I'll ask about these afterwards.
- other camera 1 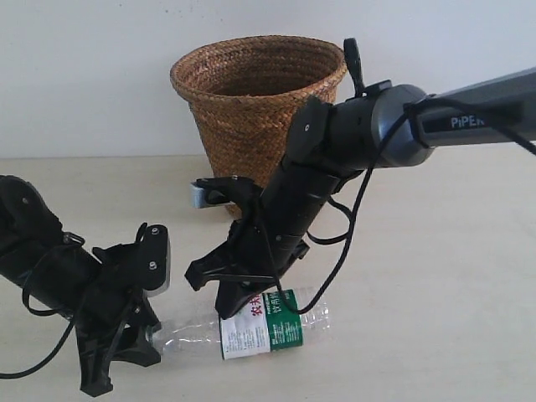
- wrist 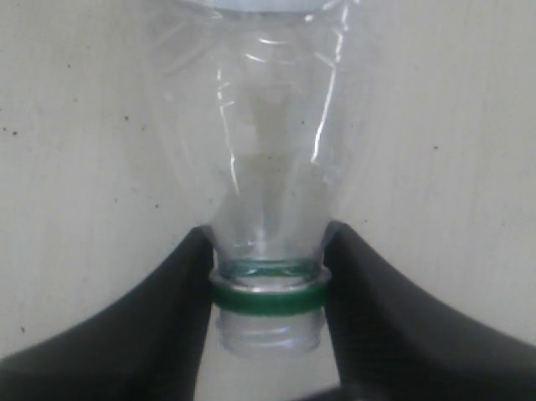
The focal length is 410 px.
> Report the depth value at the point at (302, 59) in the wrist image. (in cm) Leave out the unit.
14.2
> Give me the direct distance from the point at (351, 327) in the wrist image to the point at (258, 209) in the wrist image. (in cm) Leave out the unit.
5.1
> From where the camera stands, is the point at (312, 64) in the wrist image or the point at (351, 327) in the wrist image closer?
point at (351, 327) in the wrist image
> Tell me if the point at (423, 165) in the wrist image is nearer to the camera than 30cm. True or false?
true
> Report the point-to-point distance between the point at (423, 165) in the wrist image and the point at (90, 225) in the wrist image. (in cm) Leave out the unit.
11.8
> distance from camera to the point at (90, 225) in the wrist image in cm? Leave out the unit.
14.8
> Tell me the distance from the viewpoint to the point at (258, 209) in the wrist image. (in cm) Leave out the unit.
13.7
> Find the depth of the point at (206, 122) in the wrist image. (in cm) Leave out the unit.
14.6
